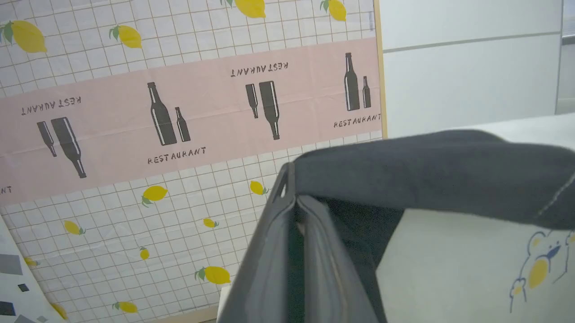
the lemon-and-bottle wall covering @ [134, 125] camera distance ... 24.7in
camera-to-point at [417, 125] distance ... 35.0in
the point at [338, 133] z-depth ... 29.6in
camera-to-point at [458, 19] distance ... 32.2in
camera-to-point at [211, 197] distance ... 28.2in
